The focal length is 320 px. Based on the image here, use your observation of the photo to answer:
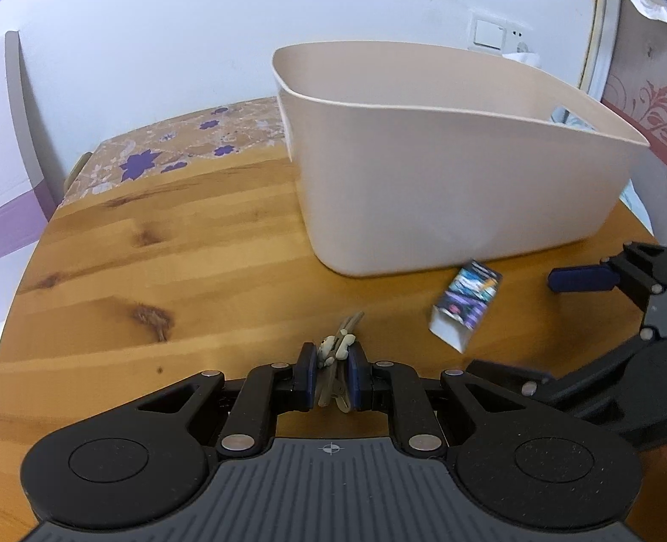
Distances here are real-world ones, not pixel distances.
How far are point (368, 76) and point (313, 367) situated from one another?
0.901ft

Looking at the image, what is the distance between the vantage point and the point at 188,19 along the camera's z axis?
32.2cm

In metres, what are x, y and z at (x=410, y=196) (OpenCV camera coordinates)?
(0.036, -0.035, 0.144)

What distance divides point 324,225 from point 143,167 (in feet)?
0.958

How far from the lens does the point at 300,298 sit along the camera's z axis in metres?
0.196

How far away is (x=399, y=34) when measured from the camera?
418 millimetres

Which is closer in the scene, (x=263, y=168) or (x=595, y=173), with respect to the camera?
(x=595, y=173)

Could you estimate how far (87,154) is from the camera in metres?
0.379

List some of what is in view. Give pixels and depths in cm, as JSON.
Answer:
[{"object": "wooden table", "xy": [162, 259], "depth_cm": 22.0}, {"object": "small beige hair clip", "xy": [336, 360], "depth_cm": 13.4}, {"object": "socket plate", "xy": [489, 35], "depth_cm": 42.4}]

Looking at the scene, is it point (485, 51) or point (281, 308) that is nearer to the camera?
point (281, 308)

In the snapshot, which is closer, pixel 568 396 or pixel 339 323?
pixel 568 396

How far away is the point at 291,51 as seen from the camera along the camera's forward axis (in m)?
0.227

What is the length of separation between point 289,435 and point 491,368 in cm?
10.7

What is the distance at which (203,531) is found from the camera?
0.034m

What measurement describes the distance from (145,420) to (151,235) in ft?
0.727

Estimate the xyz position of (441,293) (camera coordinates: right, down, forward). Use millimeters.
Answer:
(70, 15, 197)

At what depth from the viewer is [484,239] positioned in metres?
0.179

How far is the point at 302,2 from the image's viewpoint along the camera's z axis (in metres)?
0.350
